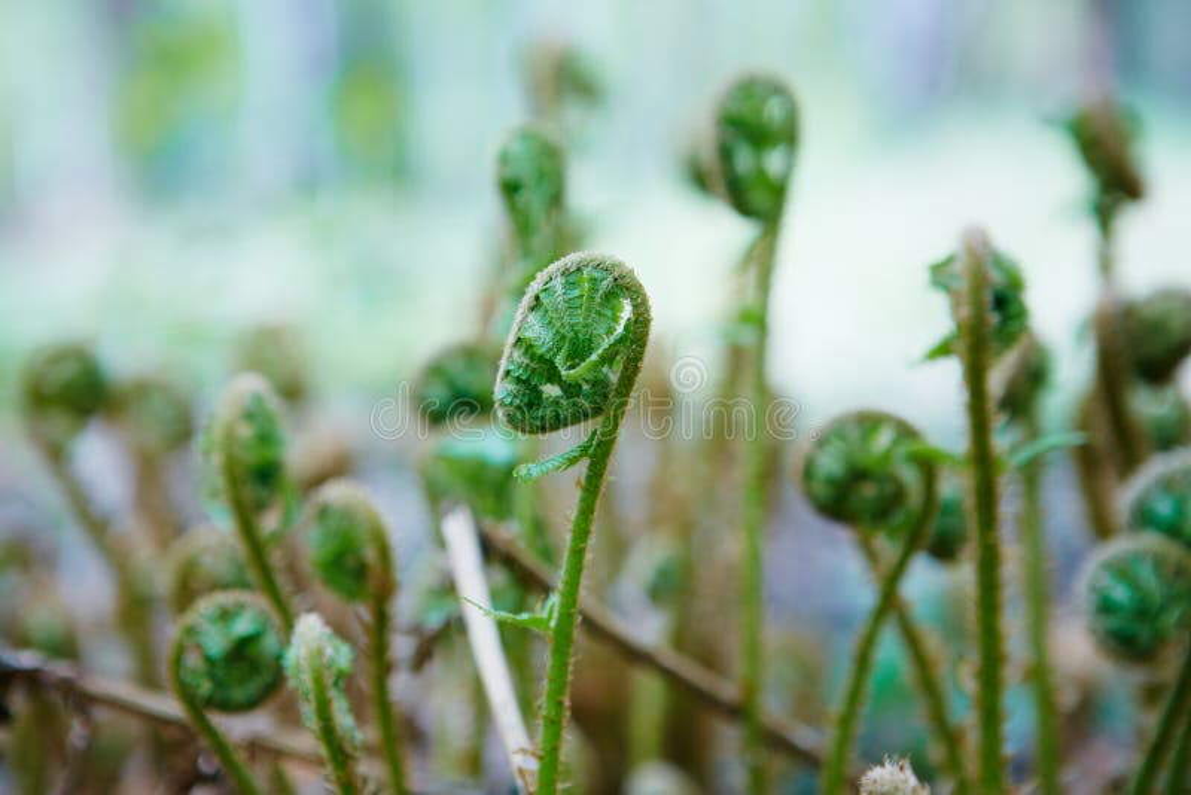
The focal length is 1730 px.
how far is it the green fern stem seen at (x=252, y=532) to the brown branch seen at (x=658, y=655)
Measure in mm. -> 88
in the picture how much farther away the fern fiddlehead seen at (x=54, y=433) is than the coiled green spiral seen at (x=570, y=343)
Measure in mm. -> 155
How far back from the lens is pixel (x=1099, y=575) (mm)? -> 327
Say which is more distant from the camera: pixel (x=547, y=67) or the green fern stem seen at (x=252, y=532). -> pixel (x=547, y=67)
